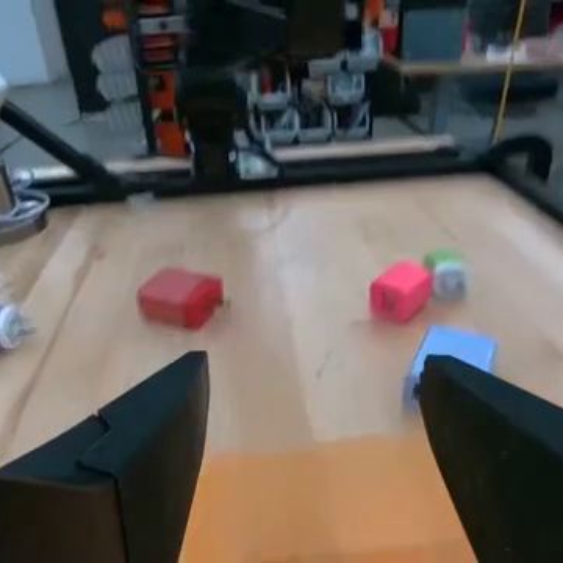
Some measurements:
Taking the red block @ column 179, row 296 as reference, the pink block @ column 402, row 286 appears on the right side in the photo.
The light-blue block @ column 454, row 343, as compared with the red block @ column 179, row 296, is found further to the right in the image.
